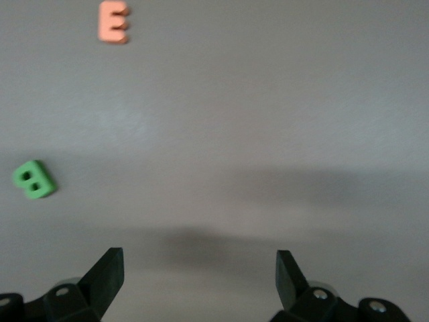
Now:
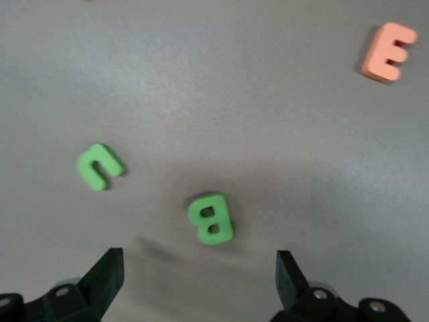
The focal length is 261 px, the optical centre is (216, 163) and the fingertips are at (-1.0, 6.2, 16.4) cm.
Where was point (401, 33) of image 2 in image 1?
[112, 7]
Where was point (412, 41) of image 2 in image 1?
[122, 10]
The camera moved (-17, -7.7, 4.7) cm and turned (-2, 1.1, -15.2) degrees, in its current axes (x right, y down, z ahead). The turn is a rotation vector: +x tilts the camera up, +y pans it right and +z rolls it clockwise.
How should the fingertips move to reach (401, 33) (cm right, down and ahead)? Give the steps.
Same point in image 1: (112, 7)
Lens distortion: small
Without the rotation = (112, 7) rotated by (2, -1.1, 15.2) degrees = (151, -30)
Shift in x = 151 − 401 = -250 px
Pixels from centre = 151 − 216 = -65 px
Depth = (focal length × move right − pixels from centre × move ahead) ÷ shift = (261 × (-17) − (-65) × 4.7) ÷ (-250) = (-4437 − (-305.5)) ÷ (-250) = -4131.5 ÷ (-250) = 16.5 cm
Right of the camera = (x − centre x) × depth ÷ focal length = (401 − 216) × 16.5 ÷ 261 = 11.7 cm
Down from the camera = (y − centre y) × depth ÷ focal length = (33 − 163) × 16.5 ÷ 261 = -8.2 cm
From the fingertips = (right, down, depth) − fingertips = (11.7, -8.2, 16.5) − (-1.0, 6.2, 16.4) = (12.7, -14.4, 0.1) cm
Between the fingers? no
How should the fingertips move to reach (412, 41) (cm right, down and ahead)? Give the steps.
Same point in image 1: (122, 10)
Lens distortion: small
Without the rotation = (122, 10) rotated by (2, -1.1, 15.2) degrees = (160, -24)
Shift in x = 160 − 412 = -252 px
Pixels from centre = 160 − 216 = -56 px
Depth = (focal length × move right − pixels from centre × move ahead) ÷ shift = (261 × (-17) − (-56) × 4.7) ÷ (-252) = (-4437 − (-263.2)) ÷ (-252) = -4173.8 ÷ (-252) = 16.6 cm
Right of the camera = (x − centre x) × depth ÷ focal length = (412 − 216) × 16.6 ÷ 261 = 12.5 cm
Down from the camera = (y − centre y) × depth ÷ focal length = (41 − 163) × 16.6 ÷ 261 = -7.8 cm
From the fingertips = (right, down, depth) − fingertips = (12.5, -7.8, 16.6) − (-1.0, 6.2, 16.4) = (13.5, -14.0, 0.2) cm
Between the fingers? no
